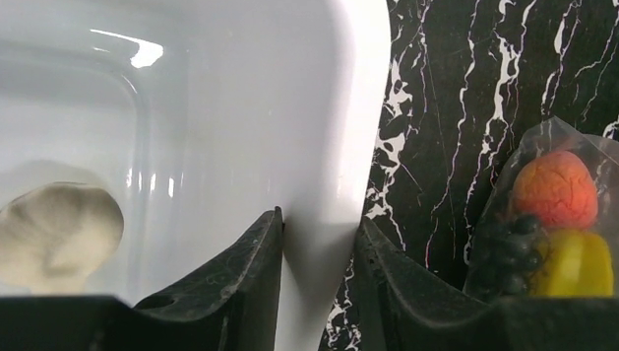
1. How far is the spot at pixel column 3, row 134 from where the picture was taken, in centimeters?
21 centimeters
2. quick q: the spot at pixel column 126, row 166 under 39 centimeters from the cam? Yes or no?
yes
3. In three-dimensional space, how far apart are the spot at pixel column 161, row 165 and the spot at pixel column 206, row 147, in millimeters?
28 millimeters
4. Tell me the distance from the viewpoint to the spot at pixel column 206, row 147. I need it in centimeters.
24 centimeters
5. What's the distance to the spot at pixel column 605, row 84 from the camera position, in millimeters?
373 millimeters
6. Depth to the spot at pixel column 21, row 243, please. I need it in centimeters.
21 centimeters
